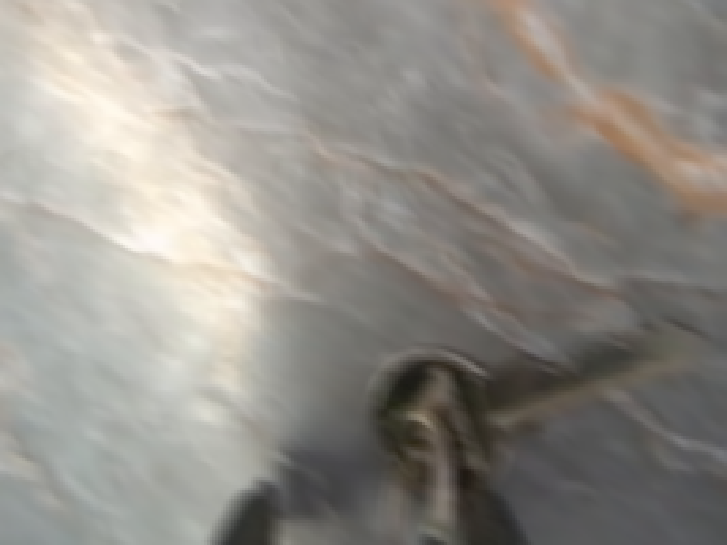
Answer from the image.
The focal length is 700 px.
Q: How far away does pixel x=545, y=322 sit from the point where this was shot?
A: 0.094 metres
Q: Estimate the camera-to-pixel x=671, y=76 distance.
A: 0.081 metres
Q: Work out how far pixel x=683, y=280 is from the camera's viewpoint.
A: 0.090 metres
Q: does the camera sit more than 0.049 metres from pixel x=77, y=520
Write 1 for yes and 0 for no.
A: 1
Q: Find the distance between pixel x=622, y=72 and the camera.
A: 0.081 metres
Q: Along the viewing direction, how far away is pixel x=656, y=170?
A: 0.085 metres
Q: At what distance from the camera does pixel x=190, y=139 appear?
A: 0.090 metres
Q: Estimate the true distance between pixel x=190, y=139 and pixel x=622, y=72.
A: 0.055 metres
